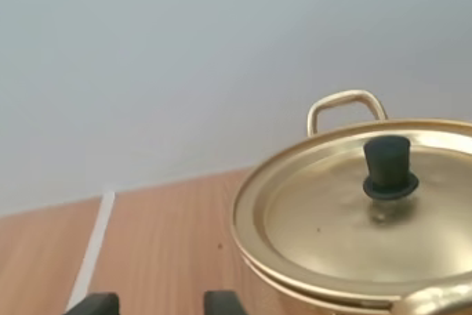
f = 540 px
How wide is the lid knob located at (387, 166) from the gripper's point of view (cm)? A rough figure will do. Close to 2 cm.
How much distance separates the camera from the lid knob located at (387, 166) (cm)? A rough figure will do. I'd say 27 cm.
